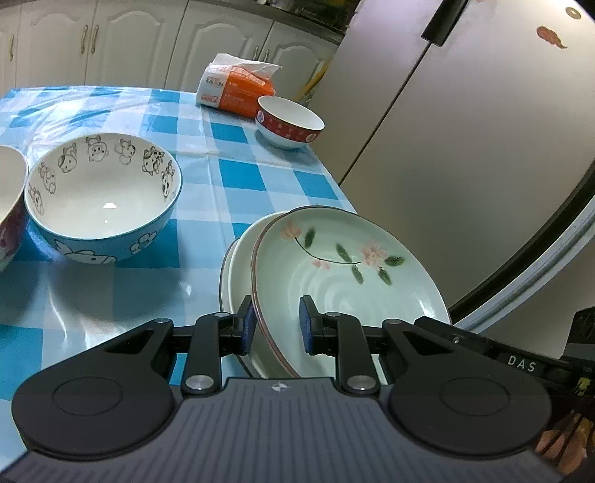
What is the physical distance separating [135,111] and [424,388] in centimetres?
44.5

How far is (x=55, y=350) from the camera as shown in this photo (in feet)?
0.415

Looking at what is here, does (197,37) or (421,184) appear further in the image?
(197,37)

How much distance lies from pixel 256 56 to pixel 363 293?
124.3 cm

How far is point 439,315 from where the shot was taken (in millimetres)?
185

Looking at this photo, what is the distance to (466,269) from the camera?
516mm

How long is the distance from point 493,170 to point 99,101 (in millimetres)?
739

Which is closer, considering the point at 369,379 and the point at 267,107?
the point at 369,379

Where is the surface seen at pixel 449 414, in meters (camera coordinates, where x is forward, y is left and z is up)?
(0.044, -0.037, -0.039)

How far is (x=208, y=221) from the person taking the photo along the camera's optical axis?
0.259m

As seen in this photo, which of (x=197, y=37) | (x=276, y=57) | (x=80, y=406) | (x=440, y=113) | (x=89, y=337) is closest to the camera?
(x=80, y=406)

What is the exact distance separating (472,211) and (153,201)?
591 mm

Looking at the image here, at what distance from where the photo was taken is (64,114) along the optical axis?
0.279m

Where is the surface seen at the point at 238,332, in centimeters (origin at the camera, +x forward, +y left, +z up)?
(10.1, 1.7, -3.7)

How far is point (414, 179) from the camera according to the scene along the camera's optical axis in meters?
0.624

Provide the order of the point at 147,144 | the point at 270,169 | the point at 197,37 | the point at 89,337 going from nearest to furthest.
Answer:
the point at 89,337 → the point at 147,144 → the point at 270,169 → the point at 197,37

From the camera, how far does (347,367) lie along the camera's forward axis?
0.220 ft

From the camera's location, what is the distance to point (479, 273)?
0.488m

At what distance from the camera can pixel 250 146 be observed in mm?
388

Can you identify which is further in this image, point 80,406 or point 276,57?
point 276,57

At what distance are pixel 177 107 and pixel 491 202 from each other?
24.52 inches

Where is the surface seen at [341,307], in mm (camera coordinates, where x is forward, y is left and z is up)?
(184, -40, -48)

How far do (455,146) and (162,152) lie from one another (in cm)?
59.3
